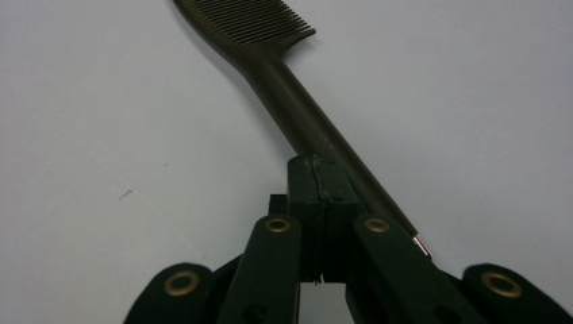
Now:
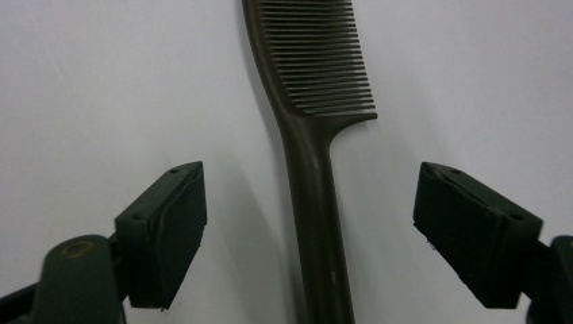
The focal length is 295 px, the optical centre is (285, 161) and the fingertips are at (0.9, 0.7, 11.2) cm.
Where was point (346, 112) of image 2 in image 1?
[285, 33]
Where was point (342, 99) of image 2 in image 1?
[277, 27]
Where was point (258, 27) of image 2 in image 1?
[186, 5]
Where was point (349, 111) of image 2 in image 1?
[287, 32]
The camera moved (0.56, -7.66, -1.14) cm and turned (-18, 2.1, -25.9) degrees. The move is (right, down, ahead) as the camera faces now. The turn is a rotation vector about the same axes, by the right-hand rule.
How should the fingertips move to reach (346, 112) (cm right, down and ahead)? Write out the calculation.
Match in image 1: (285, 33)
Lens distortion: small
Without the rotation = (285, 33) rotated by (18, -2.1, 25.9) degrees = (365, -81)
Shift in y = -81 − 112 = -193 px
Pixels from centre = -81 − 161 = -242 px
Depth = (focal length × move down − pixels from centre × move ahead) / shift = (295 × (-7.66) − (-242) × (-1.14)) / (-193) = (-2259.7 − 275.88) / (-193) = -2535.58 / (-193) = 13.1 cm
Right of the camera = (x − centre x) × depth / focal length = (346 − 285) × 13.1 / 295 = 2.7 cm
Down from the camera = (y − centre y) × depth / focal length = (112 − 161) × 13.1 / 295 = -2.2 cm
Offset = (right, down, depth) − fingertips = (2.7, -2.2, 13.1) − (0.9, 0.7, 11.2) = (1.8, -2.9, 1.9) cm
Would closing now pinch that exact spot? no
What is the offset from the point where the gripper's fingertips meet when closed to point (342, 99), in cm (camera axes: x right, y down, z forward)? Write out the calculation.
Match in image 1: (277, 27)
Lens distortion: small
Without the rotation = (277, 27) rotated by (18, -2.1, 25.9) degrees = (360, -94)
Shift in y = -94 − 99 = -193 px
Pixels from centre = -94 − 161 = -255 px
Depth = (focal length × move down − pixels from centre × move ahead) / shift = (295 × (-7.66) − (-255) × (-1.14)) / (-193) = (-2259.7 − 290.7) / (-193) = -2550.4 / (-193) = 13.2 cm
Right of the camera = (x − centre x) × depth / focal length = (342 − 285) × 13.2 / 295 = 2.6 cm
Down from the camera = (y − centre y) × depth / focal length = (99 − 161) × 13.2 / 295 = -2.8 cm
Offset = (right, down, depth) − fingertips = (2.6, -2.8, 13.2) − (0.9, 0.7, 11.2) = (1.7, -3.5, 2.0) cm
Would closing now pinch that exact spot? no
